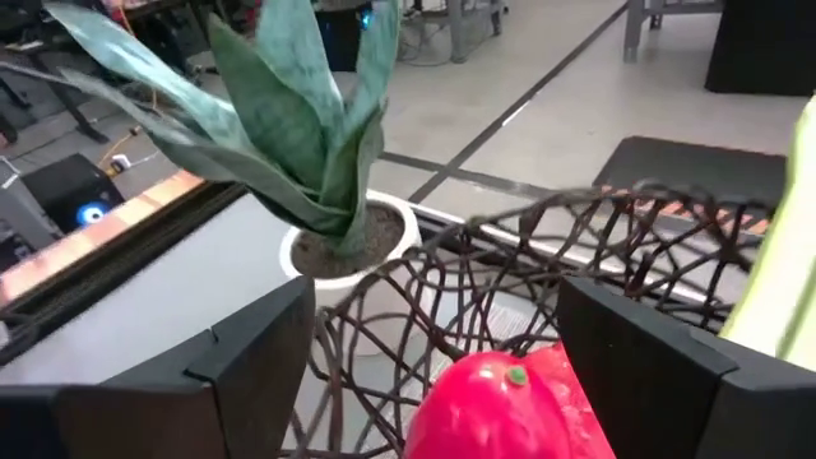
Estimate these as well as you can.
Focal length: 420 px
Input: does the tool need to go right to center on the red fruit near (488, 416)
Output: yes
